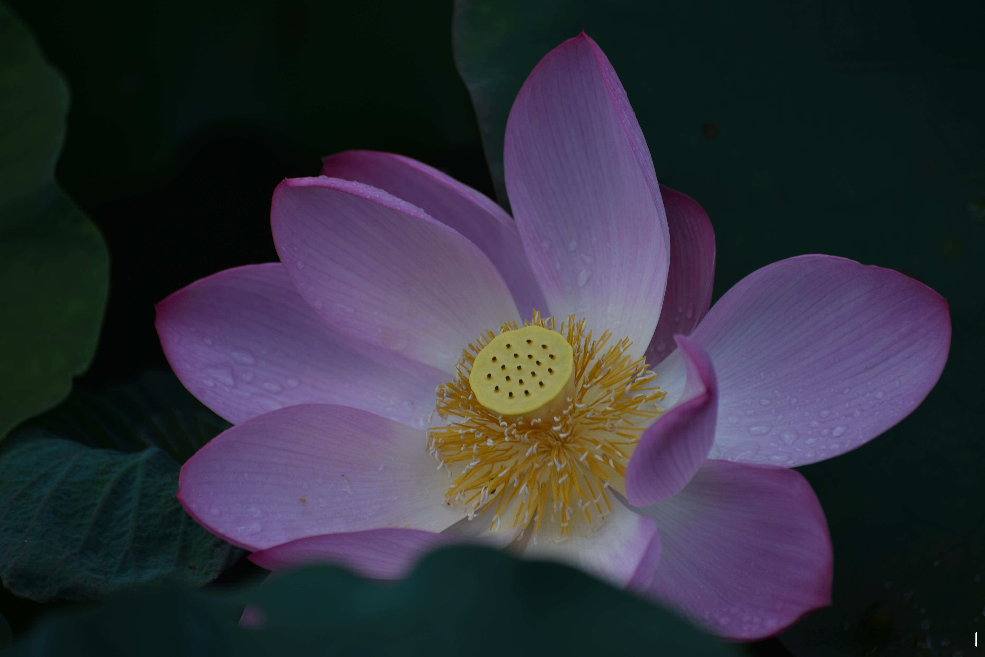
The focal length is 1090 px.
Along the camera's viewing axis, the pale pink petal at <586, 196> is 0.292 m out.
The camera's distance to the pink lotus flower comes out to 0.279 m.
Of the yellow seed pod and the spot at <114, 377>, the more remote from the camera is the spot at <114, 377>.
